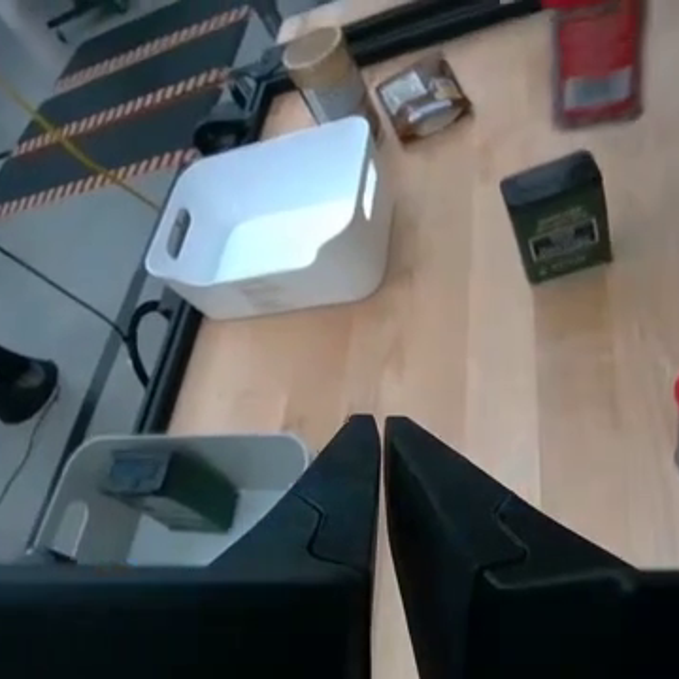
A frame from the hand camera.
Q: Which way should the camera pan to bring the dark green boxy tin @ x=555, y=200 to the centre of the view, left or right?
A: Right
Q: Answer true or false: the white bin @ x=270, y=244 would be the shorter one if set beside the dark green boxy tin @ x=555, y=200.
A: False
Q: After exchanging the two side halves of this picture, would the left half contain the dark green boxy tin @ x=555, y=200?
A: Yes
